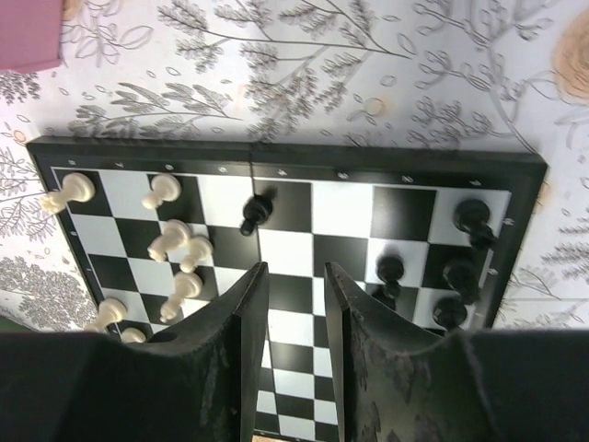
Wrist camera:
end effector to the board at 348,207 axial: 5.0 cm.
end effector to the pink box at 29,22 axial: 10.3 cm.
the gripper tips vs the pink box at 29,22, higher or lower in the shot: Lower.
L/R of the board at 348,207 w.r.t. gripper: Right.
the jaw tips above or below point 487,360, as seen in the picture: Above.
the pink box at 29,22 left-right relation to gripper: Left.
